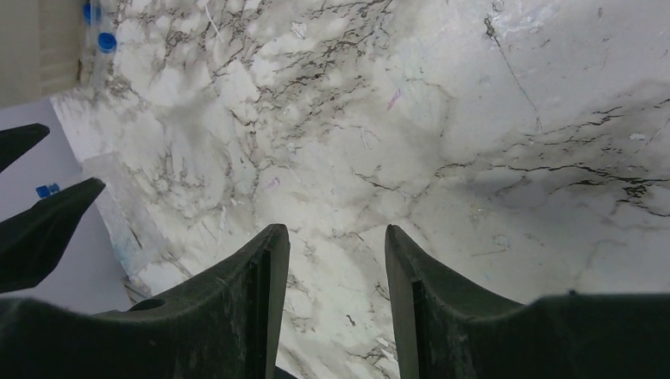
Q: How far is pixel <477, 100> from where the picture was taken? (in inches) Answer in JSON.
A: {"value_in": 5.5}
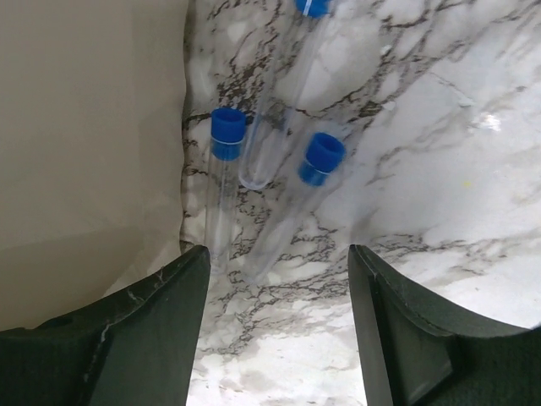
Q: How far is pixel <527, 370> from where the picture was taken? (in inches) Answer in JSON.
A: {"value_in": 1.6}
